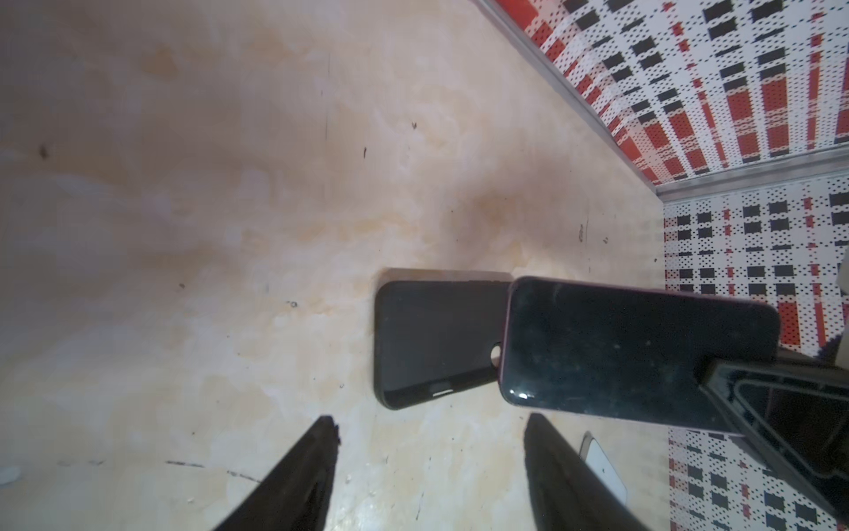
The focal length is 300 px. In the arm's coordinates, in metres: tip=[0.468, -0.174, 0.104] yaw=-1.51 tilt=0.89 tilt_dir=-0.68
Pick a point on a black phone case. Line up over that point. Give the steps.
Black phone case: at (436, 339)
Where the gripper would land: (321, 382)
Error right in the picture ≈ 0.078 m
Error up in the picture ≈ 0.016 m
Picture right, in the arm's axes = (cos(yaw), sin(yaw)) = (cos(-1.51), sin(-1.51)) = (0.061, -0.998)
Picture up, in the arm's axes = (-sin(yaw), cos(yaw)) = (0.998, 0.061)
Move = error right × picture right + error up × picture up = 0.078 × (0.061, -0.998) + 0.016 × (0.998, 0.061) = (0.021, -0.077) m
New position = tip + move = (0.468, -0.174) + (0.021, -0.077) = (0.489, -0.251) m
Length of the move = √(0.021² + (-0.077)²) = 0.080 m
Lined up already (within 0.02 m)? 0.080 ≥ 0.02, so no
